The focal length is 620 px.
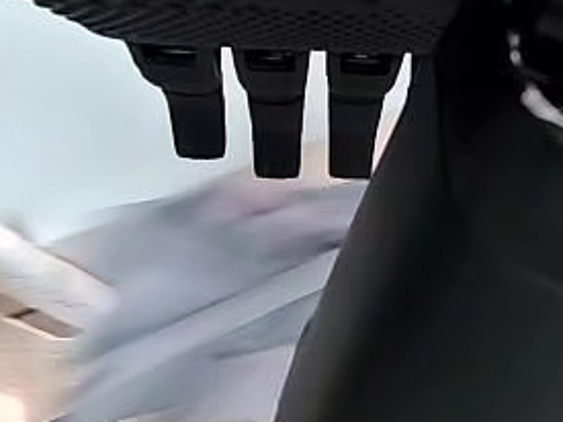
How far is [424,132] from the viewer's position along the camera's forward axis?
2.94 inches

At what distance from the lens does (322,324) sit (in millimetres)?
97

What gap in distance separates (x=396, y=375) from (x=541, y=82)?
44 mm

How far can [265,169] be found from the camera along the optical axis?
0.184 meters

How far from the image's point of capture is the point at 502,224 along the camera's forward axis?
0.070 metres

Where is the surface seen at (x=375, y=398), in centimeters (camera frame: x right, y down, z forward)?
(1.4, 2.7, 9.0)

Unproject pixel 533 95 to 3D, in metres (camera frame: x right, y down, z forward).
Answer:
(0.028, -0.013, 0.065)

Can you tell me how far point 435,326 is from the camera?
79mm

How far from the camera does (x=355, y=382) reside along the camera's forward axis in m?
0.091

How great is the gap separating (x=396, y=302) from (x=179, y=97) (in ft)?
0.275

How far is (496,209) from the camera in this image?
6.9cm

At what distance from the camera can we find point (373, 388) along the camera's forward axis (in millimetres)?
89

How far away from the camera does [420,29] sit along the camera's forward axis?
0.252 feet

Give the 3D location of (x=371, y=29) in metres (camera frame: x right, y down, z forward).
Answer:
(0.012, -0.024, 0.080)

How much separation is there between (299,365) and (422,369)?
27mm

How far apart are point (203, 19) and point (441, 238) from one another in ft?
0.141
